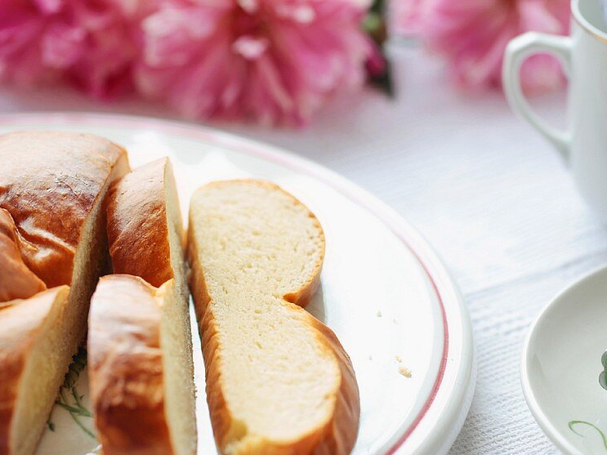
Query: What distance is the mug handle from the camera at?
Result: I'd say 60.8 cm.
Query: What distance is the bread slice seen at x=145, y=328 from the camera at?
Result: I'd say 45.1 cm.
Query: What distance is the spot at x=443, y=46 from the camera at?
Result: I'd say 71.8 cm.
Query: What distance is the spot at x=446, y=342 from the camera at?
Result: I'd say 50.6 cm.
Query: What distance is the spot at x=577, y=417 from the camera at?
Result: I'd say 47.0 cm.
